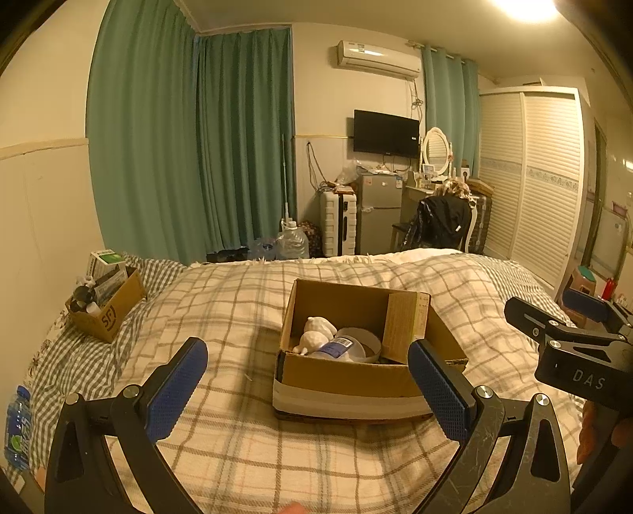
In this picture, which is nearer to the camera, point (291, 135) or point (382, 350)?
point (382, 350)

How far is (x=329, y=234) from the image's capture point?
81.91 inches

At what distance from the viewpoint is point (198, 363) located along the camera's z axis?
3.84 inches

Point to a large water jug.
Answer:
(293,239)

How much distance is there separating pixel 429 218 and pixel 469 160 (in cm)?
171.2

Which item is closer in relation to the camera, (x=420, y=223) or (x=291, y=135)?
(x=420, y=223)

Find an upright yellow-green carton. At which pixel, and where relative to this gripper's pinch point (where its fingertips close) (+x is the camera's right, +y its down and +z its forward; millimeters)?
[406,320], offset (142, 38, 193)

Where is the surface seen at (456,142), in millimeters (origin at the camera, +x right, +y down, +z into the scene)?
(1702, -1449, 2111)

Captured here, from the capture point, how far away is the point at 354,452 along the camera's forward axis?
0.22m

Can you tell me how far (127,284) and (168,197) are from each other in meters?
1.16

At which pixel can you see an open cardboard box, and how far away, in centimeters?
(348,380), 21.7 centimeters

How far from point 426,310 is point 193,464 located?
1.115ft

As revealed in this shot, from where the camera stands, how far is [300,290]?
0.38 meters

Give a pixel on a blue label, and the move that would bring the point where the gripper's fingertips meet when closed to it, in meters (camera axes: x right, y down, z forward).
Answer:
[336, 348], offset (0.038, 0.066, 0.169)

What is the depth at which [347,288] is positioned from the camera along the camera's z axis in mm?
383

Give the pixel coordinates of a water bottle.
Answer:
(18, 427)

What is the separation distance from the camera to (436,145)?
2.12 metres

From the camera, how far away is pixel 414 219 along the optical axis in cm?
152.1

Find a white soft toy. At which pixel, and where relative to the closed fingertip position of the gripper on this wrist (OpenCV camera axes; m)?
(316, 335), offset (0.013, 0.064, 0.225)

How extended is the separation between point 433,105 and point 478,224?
1408 mm

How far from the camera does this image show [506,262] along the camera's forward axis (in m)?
0.67

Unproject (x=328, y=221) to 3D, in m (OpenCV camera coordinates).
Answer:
(0.178, -0.408, 2.026)

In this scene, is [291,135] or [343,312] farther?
[291,135]
